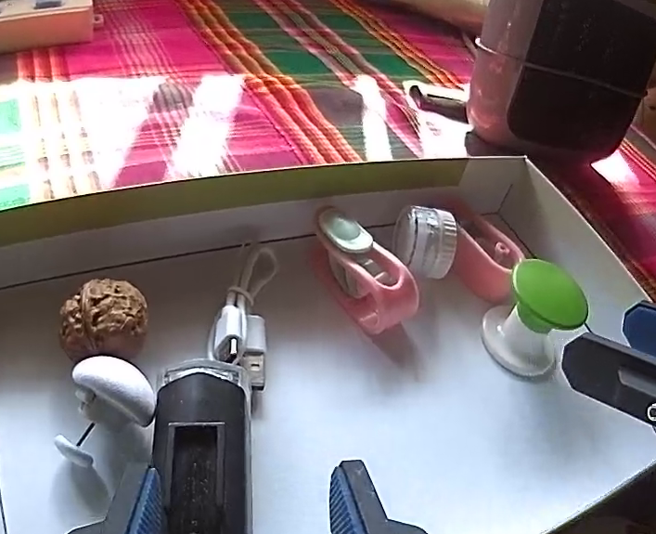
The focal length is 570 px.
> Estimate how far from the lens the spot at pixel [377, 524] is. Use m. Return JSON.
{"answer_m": 0.094}
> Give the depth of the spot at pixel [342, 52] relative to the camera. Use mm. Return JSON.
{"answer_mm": 393}
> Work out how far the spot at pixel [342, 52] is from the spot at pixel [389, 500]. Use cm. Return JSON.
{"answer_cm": 32.2}
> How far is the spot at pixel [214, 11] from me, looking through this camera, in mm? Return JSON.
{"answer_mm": 409}
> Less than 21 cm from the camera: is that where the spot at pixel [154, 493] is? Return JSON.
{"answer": true}
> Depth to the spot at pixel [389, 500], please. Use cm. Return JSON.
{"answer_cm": 16.1}
